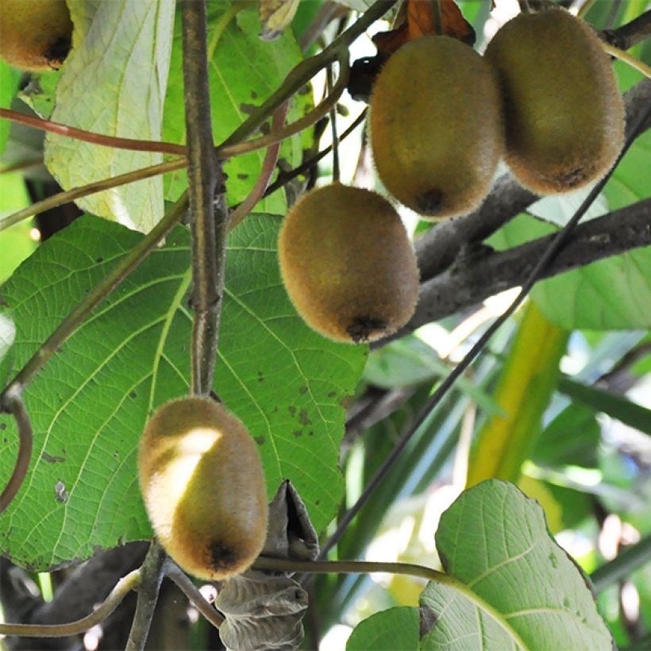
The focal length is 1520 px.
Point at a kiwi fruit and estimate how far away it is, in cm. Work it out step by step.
Location: (556, 101)
Opposite edges: (539, 13), (574, 188)
Size in pixels = √((574 - 539)² + (188 - 13)²) = 178 px
True size ≈ 6.0 cm
Depth = focal length · true size / size in pixels = 1520 · 6.0 / 178 = 51.2 cm
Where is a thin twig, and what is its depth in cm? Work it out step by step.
Location: (263, 171)
Opposite edges: (232, 229), (287, 102)
Size in pixels = √((287 - 232)² + (229 - 102)²) = 138 px
True size ≈ 5.6 cm
Depth = focal length · true size / size in pixels = 1520 · 5.6 / 138 = 61.7 cm
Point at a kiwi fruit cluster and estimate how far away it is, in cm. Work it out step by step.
Location: (496, 114)
Opposite edges: (372, 143), (615, 83)
Size in pixels = √((615 - 372)² + (143 - 83)²) = 250 px
True size ≈ 8.4 cm
Depth = focal length · true size / size in pixels = 1520 · 8.4 / 250 = 51.1 cm
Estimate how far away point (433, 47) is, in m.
0.516
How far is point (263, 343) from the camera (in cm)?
69.3
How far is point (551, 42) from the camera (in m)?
0.520
